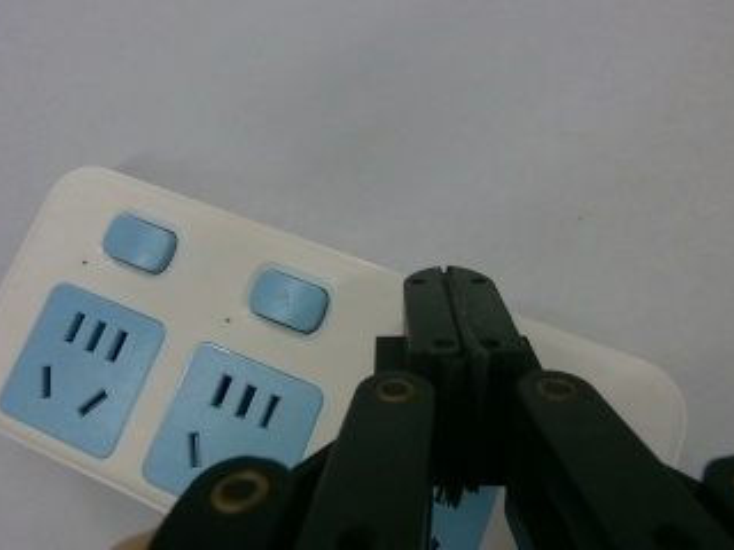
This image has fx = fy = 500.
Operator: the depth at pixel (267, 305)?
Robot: Roughly 4.7 inches.
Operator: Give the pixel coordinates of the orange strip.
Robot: This image doesn't seem to have an orange strip in it.
